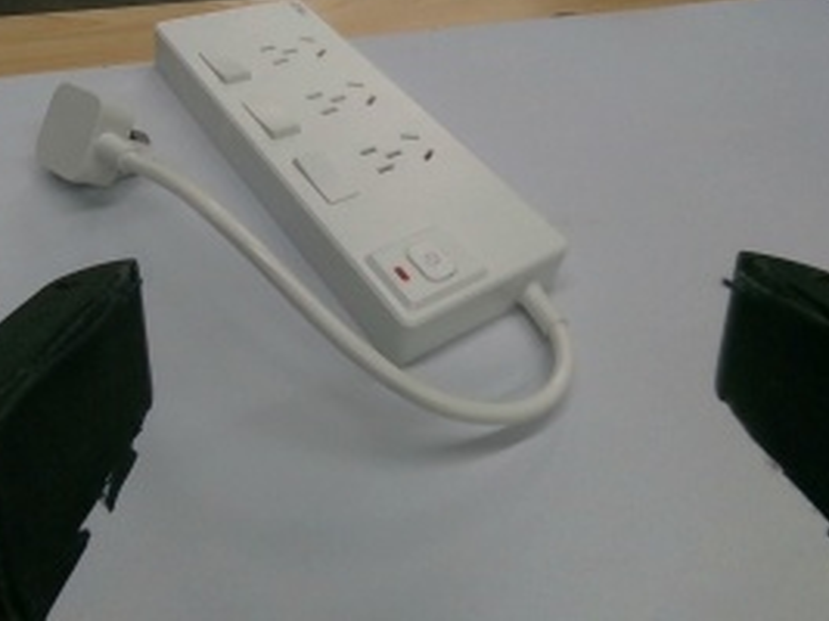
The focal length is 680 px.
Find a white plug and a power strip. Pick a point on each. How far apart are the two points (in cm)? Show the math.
White plug: pixel (82, 116), depth ~ 26.4 cm
Power strip: pixel (420, 237), depth ~ 25.8 cm
Difference in the image plane ~ 14.1 cm
Depth difference = 26.4 - 25.8 = 0.6 cm
Distance = sqrt(difference in the image plane**2 + depth difference**2) = sqrt(14.1**2 + 0.6**2) = 14.1 cm
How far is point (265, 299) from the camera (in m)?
0.26
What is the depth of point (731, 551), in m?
0.22
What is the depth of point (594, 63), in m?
0.43
